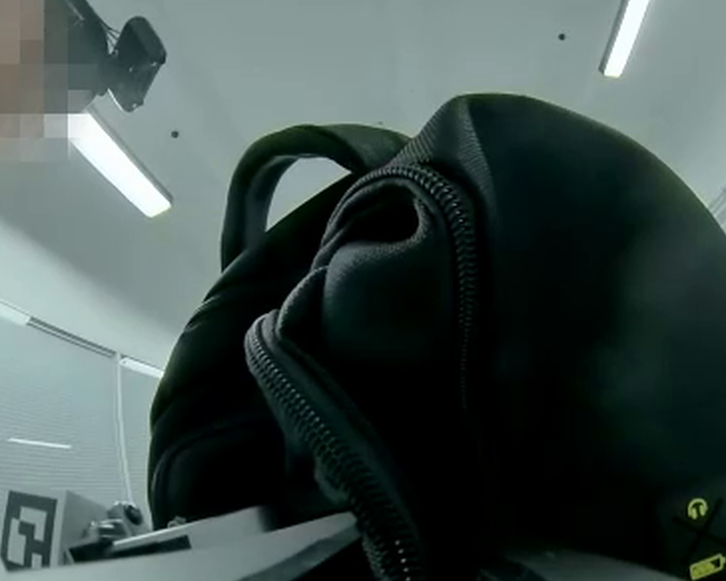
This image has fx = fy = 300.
<question>Estimate the camera's range to point (202, 182). (in metres) No need to be exact. Leave out the unit.</question>
<answer>2.4</answer>
<question>Length of the straight line joining point (134, 290) and point (158, 320)? (in metres) No need to be exact. Leave out the unit.</question>
<answer>0.4</answer>
<question>Depth reading at point (158, 320)? (in metres) No need to be exact. Leave out the unit.</question>
<answer>3.0</answer>
<question>Along the viewing direction, how far away is point (587, 290)? (in metres) No need to be exact. Leave out the unit.</question>
<answer>0.1</answer>
